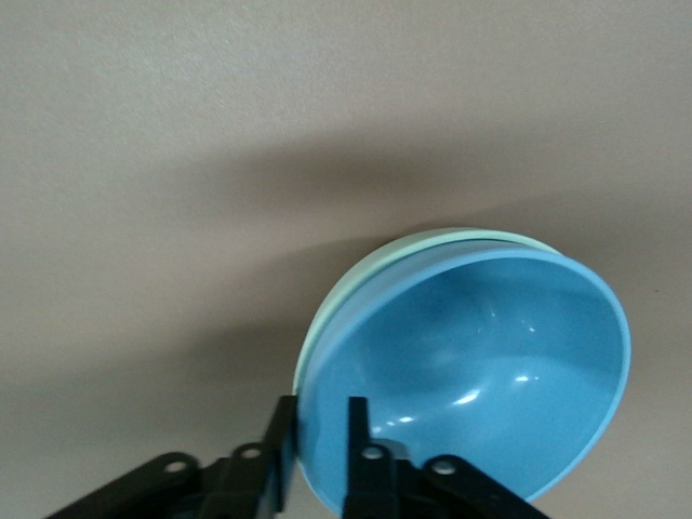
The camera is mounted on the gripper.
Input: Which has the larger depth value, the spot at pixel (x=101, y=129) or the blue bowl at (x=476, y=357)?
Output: the blue bowl at (x=476, y=357)
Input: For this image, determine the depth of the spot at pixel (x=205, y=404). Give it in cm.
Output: about 22.5 cm
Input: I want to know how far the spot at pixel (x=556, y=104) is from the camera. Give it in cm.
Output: about 19.2 cm
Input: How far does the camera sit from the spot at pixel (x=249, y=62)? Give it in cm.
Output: about 17.1 cm
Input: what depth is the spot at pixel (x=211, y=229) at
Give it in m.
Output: about 0.193 m
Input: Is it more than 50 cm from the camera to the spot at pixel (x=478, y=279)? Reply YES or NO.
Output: NO
